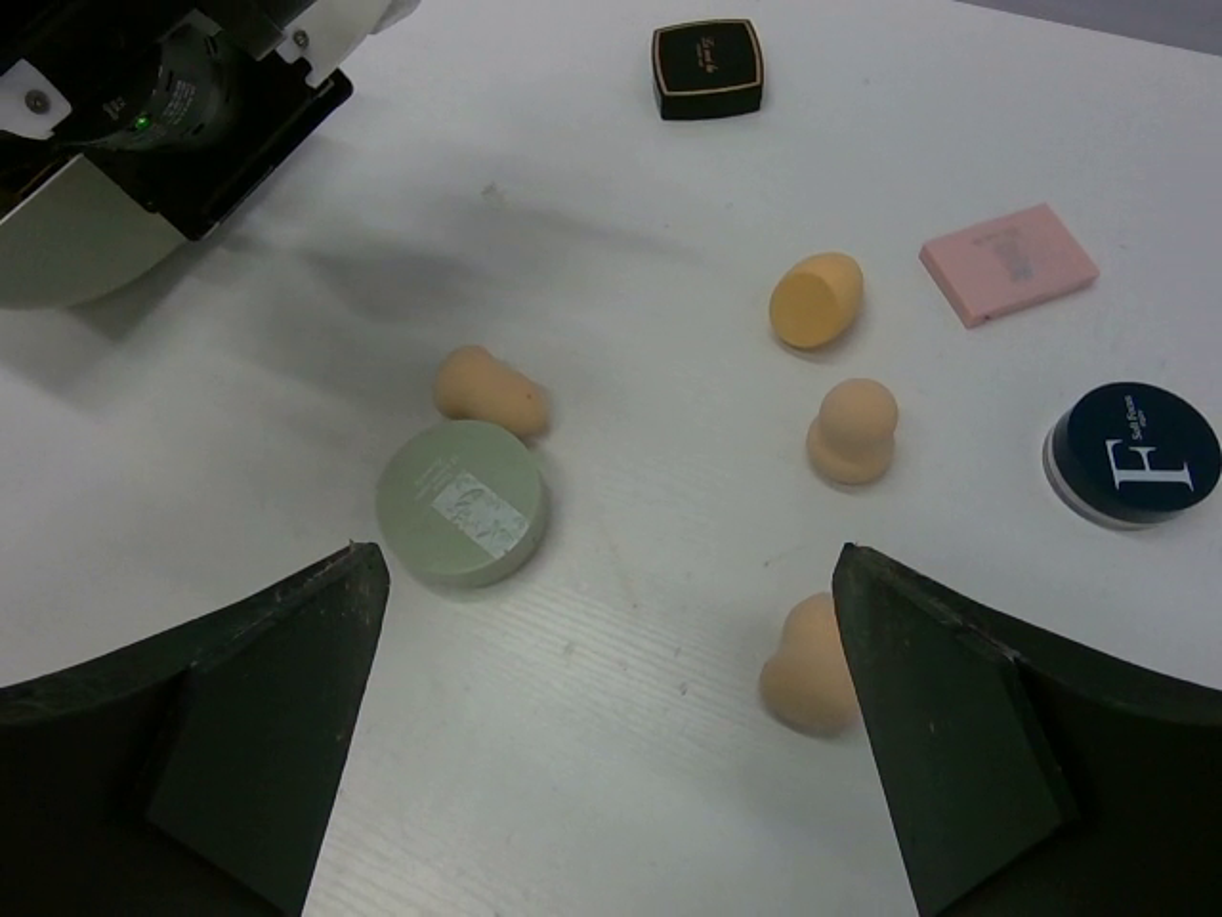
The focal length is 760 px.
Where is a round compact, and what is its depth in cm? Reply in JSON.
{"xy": [1131, 457], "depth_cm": 32.3}
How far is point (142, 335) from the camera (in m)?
0.427
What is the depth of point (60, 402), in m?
0.413
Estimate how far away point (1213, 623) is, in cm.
31.5
